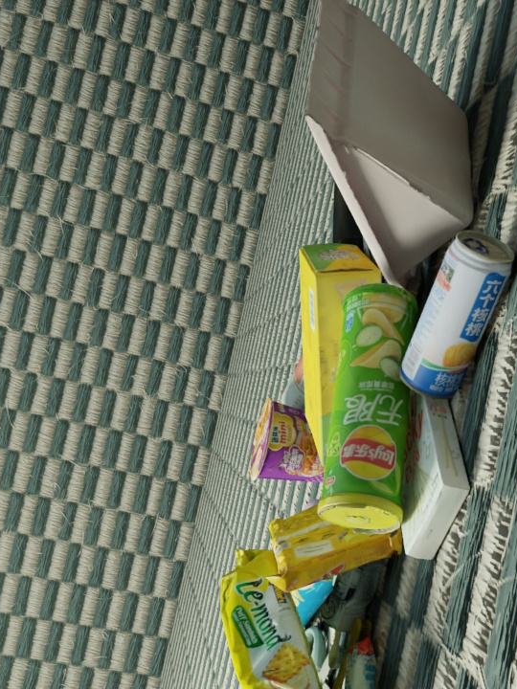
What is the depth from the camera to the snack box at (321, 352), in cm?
94.9
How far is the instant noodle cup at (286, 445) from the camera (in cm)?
116.4
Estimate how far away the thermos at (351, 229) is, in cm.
116.1
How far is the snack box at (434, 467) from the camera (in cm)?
75.8
